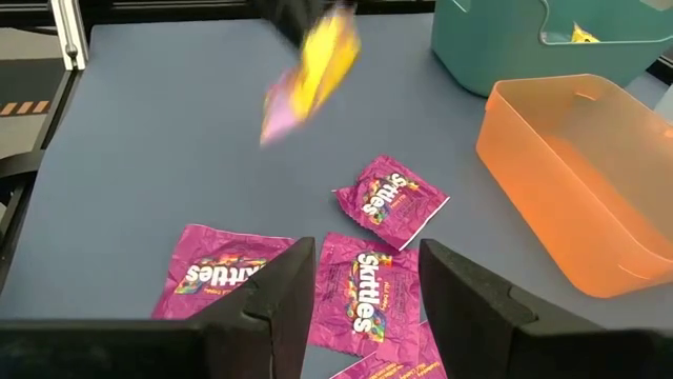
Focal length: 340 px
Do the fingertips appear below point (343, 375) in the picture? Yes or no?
no
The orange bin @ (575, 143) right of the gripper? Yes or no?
yes
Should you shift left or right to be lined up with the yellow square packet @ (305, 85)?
left
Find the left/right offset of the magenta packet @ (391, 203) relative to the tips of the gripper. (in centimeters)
right: 3.1 cm
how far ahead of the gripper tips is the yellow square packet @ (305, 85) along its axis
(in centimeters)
8.1 cm
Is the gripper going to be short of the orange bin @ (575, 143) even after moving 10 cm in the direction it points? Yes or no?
yes
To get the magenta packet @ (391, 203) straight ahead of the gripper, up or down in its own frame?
down
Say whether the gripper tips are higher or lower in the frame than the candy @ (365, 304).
higher
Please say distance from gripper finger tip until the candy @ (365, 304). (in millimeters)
125 mm
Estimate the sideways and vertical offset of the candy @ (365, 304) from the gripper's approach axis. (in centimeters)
right: 0.6 cm, down: 9.1 cm
